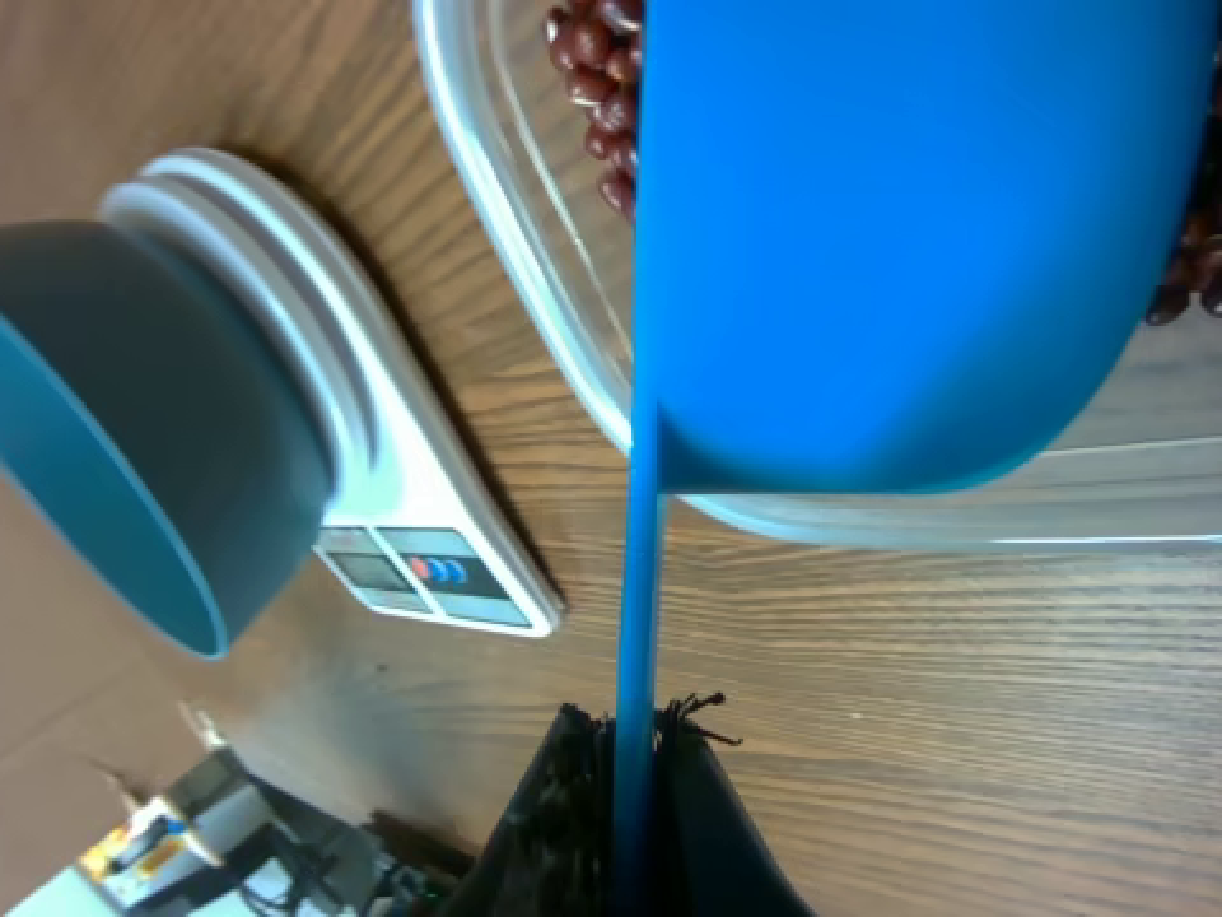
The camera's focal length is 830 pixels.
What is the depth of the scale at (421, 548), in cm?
32.0
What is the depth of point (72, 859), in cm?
92.8
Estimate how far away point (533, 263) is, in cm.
13.6
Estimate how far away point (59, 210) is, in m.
0.43
